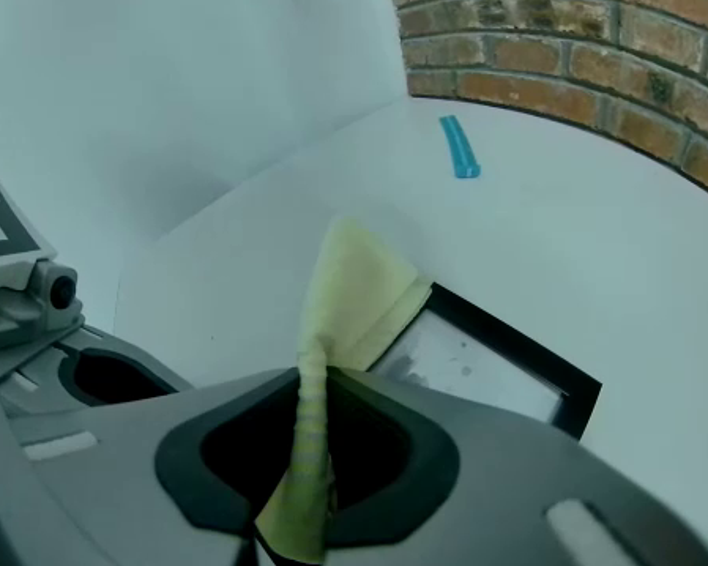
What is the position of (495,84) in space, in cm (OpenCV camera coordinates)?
(23.7, -29.9, 27.6)

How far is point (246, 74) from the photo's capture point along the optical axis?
0.233 metres

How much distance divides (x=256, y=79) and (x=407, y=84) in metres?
0.308

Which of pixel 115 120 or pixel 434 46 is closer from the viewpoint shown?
pixel 115 120

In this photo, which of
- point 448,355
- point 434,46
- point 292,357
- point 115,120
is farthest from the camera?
point 434,46

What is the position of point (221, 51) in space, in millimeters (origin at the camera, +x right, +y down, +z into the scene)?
(-165, -306, 194)

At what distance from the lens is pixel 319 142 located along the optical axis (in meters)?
0.336

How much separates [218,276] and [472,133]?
1.122 feet

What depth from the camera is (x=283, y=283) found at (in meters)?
0.174

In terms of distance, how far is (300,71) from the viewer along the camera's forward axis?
0.272 m

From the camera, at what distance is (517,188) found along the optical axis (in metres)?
0.186

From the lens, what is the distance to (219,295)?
0.178 metres

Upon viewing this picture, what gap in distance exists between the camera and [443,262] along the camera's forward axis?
0.158m

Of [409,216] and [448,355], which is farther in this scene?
[409,216]

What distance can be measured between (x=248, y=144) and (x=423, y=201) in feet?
0.898

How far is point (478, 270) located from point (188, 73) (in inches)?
15.37

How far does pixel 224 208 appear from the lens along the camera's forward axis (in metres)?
0.267
